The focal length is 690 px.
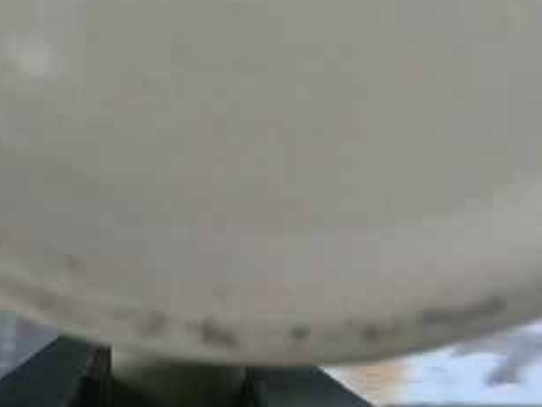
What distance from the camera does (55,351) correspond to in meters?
0.096

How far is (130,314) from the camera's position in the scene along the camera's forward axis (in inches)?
3.03

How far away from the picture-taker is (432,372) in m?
0.335

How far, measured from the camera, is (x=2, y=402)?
0.250 feet

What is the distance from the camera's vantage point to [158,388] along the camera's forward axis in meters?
0.105

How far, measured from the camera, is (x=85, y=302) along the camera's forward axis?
2.95 inches
